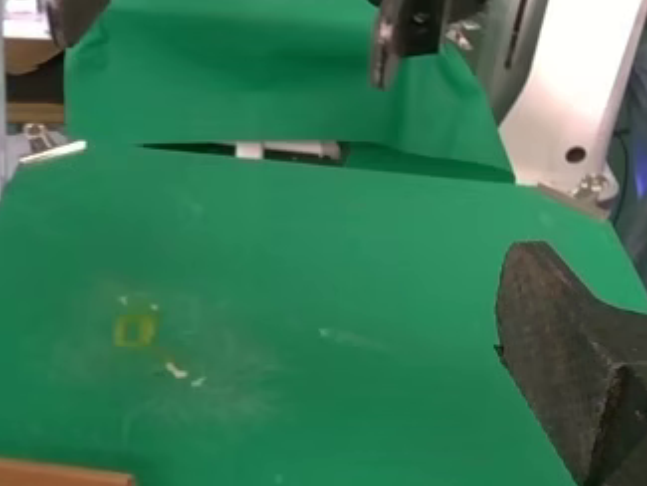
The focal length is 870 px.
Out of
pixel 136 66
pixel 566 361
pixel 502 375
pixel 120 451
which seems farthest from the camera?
pixel 136 66

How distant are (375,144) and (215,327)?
2.911 feet

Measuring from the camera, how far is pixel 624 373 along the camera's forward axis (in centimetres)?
13.0

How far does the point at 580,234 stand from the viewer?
90.3 centimetres

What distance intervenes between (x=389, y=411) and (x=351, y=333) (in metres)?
0.084

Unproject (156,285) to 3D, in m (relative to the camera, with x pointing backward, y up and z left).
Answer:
(-0.733, -0.037, 0.145)

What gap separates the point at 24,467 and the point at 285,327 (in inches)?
10.80

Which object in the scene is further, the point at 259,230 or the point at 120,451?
the point at 259,230

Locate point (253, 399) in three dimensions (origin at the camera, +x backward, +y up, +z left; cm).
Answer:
(-64.6, -11.5, 5.4)

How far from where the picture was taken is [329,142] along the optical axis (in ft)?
5.106

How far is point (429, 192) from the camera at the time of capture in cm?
93.0

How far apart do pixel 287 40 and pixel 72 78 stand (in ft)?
1.183

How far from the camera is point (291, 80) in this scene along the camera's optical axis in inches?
55.89

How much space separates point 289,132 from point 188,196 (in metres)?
0.647

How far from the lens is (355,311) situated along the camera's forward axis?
74.6 centimetres

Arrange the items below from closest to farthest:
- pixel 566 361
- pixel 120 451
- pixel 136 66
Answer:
pixel 566 361, pixel 120 451, pixel 136 66

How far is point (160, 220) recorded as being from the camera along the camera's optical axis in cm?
81.6

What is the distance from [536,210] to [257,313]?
1.141ft

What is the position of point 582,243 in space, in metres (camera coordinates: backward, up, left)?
(-0.890, 0.000, -0.241)

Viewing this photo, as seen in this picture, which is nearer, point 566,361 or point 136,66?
point 566,361

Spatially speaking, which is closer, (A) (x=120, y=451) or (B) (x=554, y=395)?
(B) (x=554, y=395)

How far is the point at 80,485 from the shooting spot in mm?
496

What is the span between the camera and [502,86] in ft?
6.689
